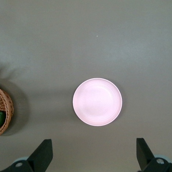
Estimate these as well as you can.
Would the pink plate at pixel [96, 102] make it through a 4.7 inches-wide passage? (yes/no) no
